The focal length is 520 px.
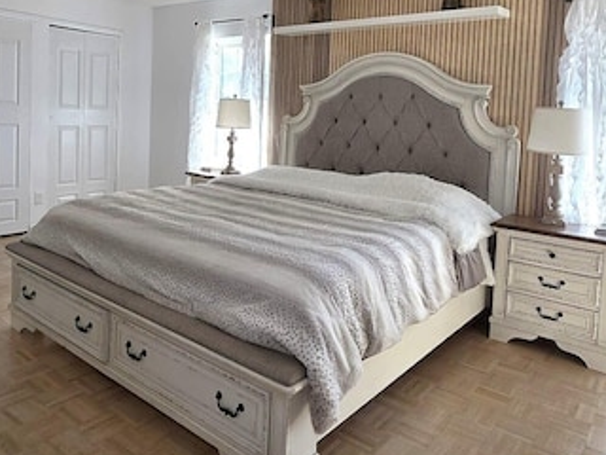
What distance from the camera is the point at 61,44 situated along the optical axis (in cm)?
497

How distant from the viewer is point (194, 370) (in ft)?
6.81

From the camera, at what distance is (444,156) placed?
11.8 ft

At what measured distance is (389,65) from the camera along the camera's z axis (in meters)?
3.76

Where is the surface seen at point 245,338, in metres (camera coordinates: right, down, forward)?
(-0.20, 0.37, 1.89)

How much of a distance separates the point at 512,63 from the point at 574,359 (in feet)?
6.04

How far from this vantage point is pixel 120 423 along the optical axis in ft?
7.58

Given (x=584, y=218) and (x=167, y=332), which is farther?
(x=584, y=218)

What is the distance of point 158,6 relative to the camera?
5.55m

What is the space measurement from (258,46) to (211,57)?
68 cm

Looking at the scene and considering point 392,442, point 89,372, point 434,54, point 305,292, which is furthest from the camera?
point 434,54

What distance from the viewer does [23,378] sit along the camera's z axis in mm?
2620

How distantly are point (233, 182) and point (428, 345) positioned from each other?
177 cm

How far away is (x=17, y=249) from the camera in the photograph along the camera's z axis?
9.56 ft

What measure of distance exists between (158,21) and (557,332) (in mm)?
4987

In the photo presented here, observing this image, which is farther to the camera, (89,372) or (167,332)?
(89,372)

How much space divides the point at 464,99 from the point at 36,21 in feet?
13.2

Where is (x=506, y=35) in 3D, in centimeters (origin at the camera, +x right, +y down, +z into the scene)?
(137, -130, 329)

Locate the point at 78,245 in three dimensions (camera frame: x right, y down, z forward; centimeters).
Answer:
(-110, 7, 260)

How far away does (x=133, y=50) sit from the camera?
5600mm

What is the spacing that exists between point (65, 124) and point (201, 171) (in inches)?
60.9

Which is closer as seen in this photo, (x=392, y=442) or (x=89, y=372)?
(x=392, y=442)

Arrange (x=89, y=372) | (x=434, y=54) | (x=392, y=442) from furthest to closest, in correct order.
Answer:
(x=434, y=54)
(x=89, y=372)
(x=392, y=442)
